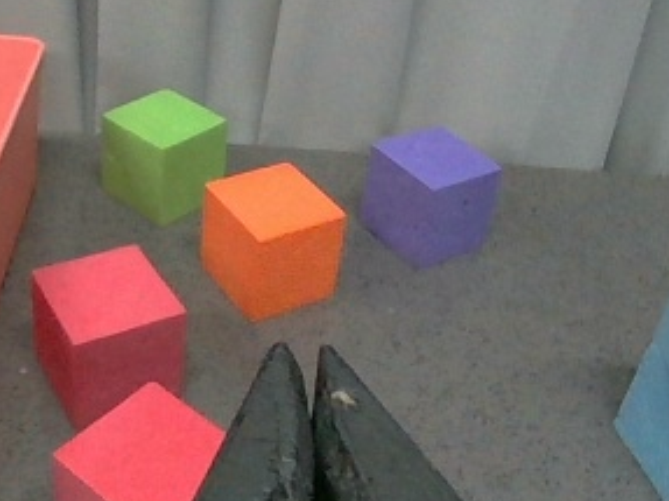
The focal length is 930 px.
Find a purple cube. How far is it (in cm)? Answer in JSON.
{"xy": [430, 185], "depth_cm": 56.3}
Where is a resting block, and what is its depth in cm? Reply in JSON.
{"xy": [129, 474], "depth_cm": 36.7}
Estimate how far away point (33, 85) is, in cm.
57.2
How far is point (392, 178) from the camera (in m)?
0.590
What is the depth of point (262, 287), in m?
0.526
